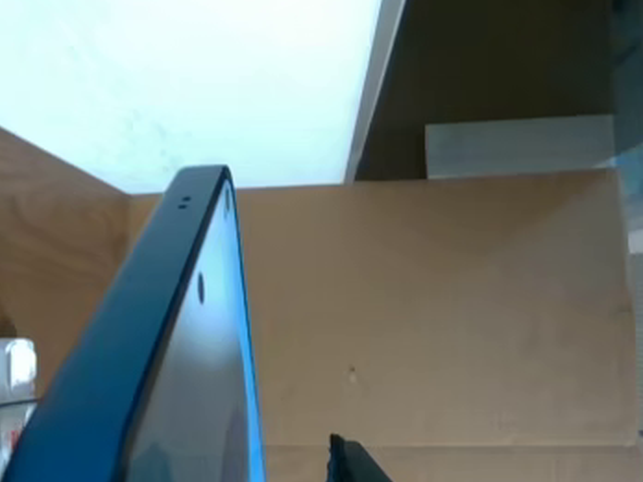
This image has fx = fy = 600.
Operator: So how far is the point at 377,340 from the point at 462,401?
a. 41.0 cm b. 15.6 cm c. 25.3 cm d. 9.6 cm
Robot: b. 15.6 cm
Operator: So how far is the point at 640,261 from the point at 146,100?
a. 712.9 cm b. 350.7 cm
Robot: b. 350.7 cm
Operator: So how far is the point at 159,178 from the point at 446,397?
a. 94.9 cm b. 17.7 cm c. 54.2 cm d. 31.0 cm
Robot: c. 54.2 cm
